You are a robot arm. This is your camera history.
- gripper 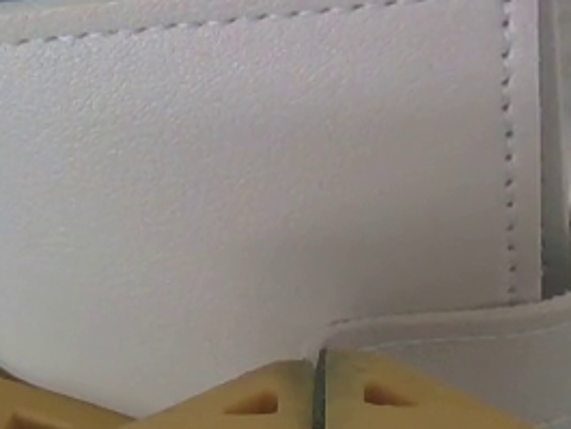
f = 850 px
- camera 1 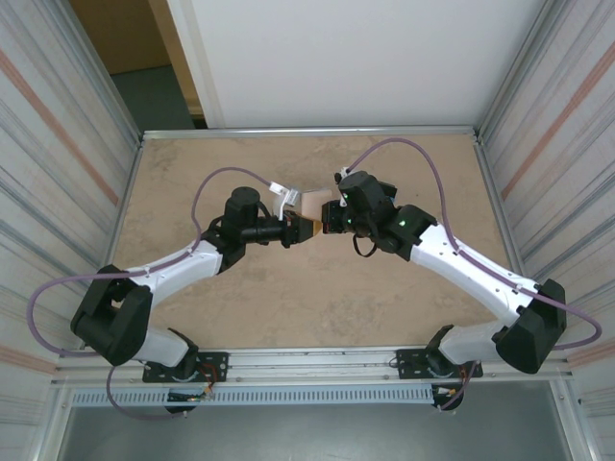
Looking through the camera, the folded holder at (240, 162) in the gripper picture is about 3.5 inches away.
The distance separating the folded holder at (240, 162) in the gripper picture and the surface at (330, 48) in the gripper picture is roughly 0.6 inches.
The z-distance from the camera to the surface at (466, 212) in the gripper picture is 3.5 inches.
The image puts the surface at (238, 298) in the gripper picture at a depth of 3.9 inches.
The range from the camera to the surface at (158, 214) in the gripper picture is 3.7 inches.
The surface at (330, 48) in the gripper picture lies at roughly 3.1 inches from the camera.
